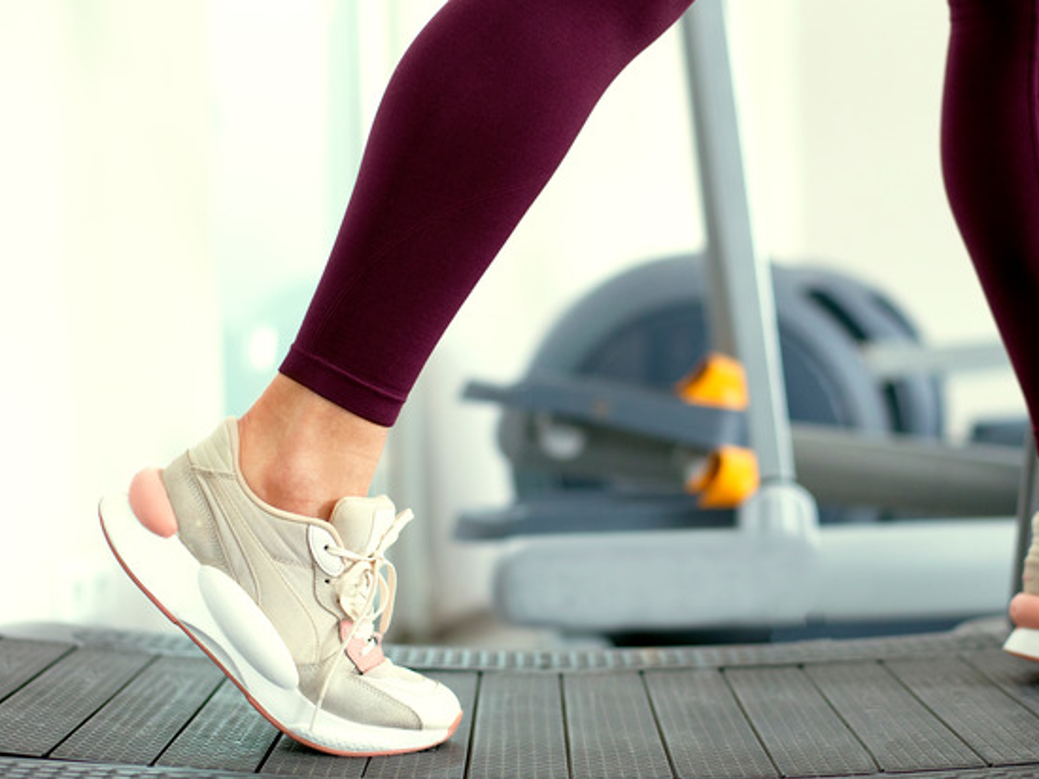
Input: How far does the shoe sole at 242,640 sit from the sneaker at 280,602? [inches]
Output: about 1.2 in
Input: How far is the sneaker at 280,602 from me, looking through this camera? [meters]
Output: about 0.988 m
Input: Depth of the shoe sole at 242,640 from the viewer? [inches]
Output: about 38.8 in
